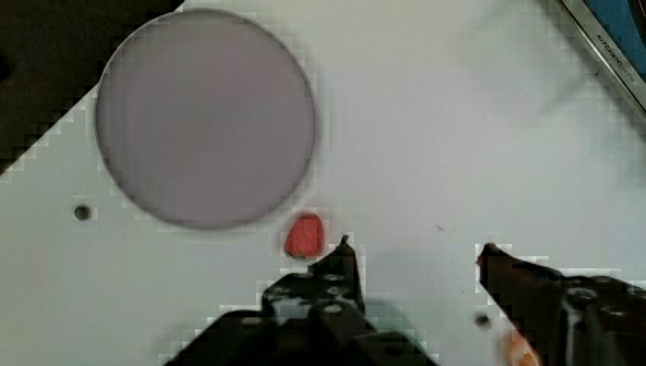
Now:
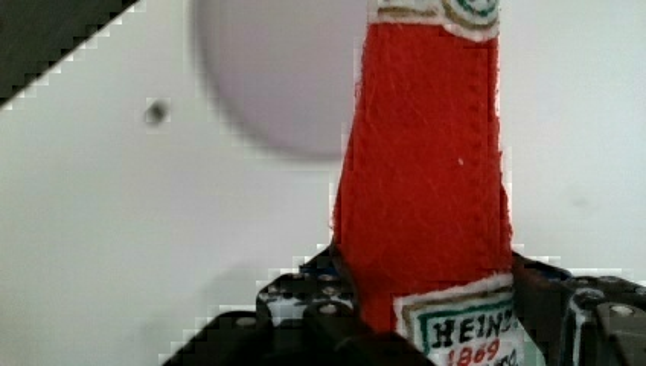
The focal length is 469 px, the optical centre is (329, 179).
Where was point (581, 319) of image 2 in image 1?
on the gripper
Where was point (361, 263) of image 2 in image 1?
moved
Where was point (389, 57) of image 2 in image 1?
out of view
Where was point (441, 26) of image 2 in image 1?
out of view
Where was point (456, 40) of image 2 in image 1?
out of view
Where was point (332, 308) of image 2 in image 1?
on the gripper
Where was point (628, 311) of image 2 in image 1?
on the gripper
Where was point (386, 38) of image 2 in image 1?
out of view
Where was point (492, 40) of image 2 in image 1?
out of view
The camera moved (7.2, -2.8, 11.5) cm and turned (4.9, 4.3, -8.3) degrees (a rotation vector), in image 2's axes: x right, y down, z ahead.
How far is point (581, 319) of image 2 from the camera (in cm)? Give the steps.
Match in image 1: it moves with the camera, so can't triangulate
Estimated depth ~ 11.5 cm
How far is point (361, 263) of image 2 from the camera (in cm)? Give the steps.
Match in image 1: it moved, so can't triangulate
Estimated depth ~ 13.6 cm
